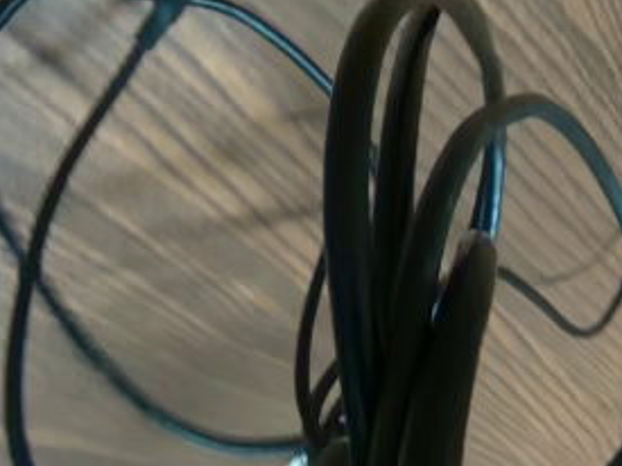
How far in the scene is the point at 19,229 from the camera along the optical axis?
26.1 cm

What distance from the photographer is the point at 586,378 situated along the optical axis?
0.50m

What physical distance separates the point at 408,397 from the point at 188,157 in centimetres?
20.6

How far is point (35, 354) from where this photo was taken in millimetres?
293

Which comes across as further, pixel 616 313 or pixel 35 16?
pixel 616 313

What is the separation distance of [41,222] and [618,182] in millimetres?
289

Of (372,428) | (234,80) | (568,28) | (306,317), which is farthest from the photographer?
(306,317)

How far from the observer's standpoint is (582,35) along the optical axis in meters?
0.32

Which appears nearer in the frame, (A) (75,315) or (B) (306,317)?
(A) (75,315)

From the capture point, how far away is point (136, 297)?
29.8 cm

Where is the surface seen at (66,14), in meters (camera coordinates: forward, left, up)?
(0.229, 0.072, 0.065)

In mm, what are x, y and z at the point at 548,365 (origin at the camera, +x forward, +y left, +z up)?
(463, -155, -86)

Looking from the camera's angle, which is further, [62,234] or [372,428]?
[62,234]

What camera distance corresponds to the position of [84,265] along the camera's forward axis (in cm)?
28.0

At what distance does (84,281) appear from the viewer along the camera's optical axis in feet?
0.93

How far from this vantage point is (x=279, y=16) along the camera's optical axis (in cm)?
25.5

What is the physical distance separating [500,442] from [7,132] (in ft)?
1.24

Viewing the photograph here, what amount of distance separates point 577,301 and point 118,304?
0.908 feet

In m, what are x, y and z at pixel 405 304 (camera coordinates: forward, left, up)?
(0.081, -0.011, -0.008)

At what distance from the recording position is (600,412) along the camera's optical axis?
0.54 m

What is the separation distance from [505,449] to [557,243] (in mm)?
179

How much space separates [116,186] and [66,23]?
6.0 centimetres

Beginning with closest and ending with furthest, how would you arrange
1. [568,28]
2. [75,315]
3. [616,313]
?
1. [75,315]
2. [568,28]
3. [616,313]
